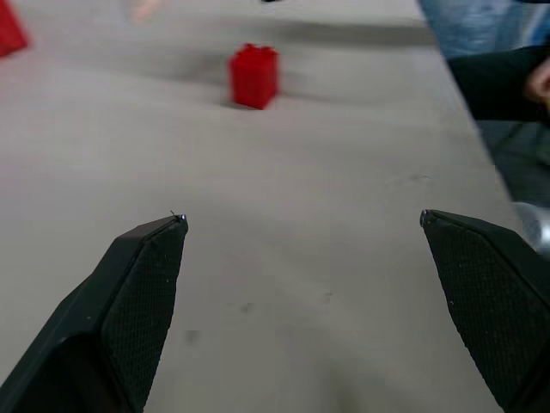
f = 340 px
[INFO] the surface at [113, 279] observed depth (inches): 2.5
[INFO] the red cube at pixel [254, 77] observed depth (inches): 10.5
[INFO] the surface at [519, 391] observed depth (inches): 2.5
